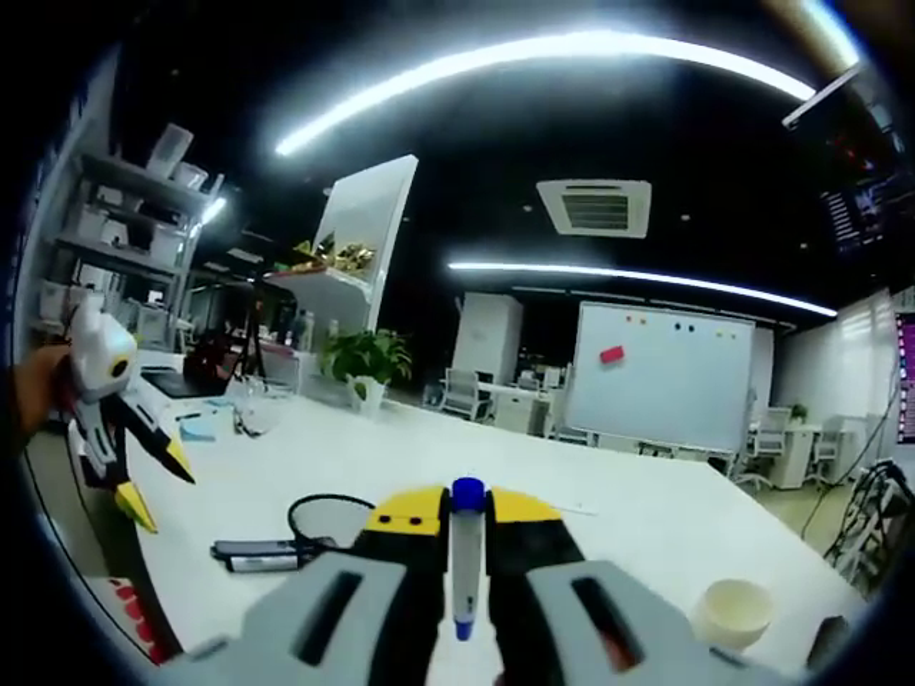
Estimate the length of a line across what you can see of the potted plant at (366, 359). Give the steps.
Physical size ≈ 25.5 cm
Edges: (341, 334), (389, 382)
Size in the image = √((389 - 341)² + (382 - 334)²) = 68 px
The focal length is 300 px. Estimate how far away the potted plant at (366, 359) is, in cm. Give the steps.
Distance = focal length · physical size / size in the image = 300 · 25.5 / 68 = 112.5 cm
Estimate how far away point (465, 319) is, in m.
6.527
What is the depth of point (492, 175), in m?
2.460
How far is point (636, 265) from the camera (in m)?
3.512
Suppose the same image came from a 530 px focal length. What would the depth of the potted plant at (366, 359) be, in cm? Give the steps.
Distance = focal length · physical size / size in the image = 530 · 25.5 / 68 = 198.8 cm
